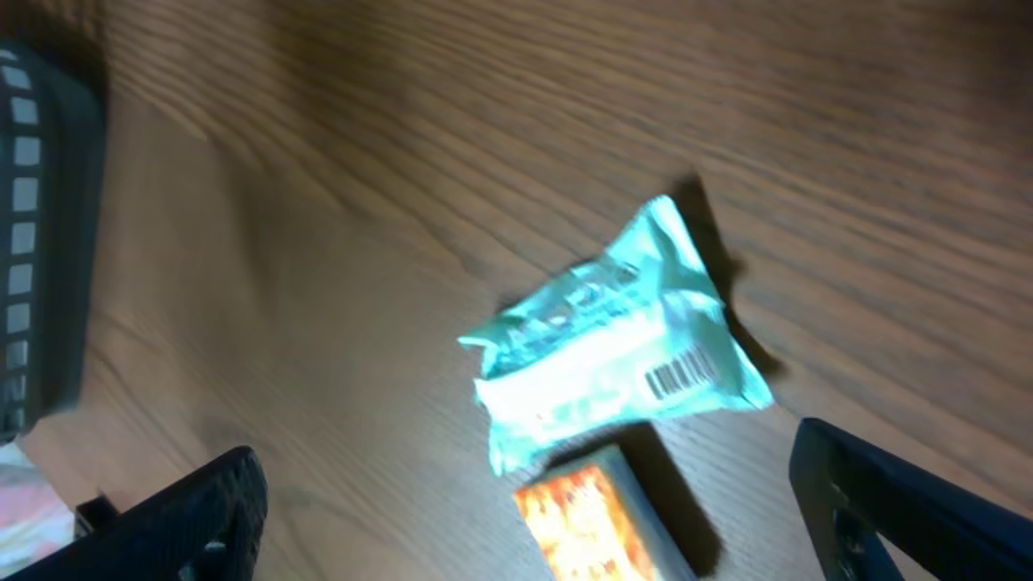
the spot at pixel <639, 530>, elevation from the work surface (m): 0.027
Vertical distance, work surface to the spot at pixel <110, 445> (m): 0.000
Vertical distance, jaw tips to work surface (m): 0.142
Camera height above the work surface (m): 0.220
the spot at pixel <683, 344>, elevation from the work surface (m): 0.026
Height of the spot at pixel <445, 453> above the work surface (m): 0.000
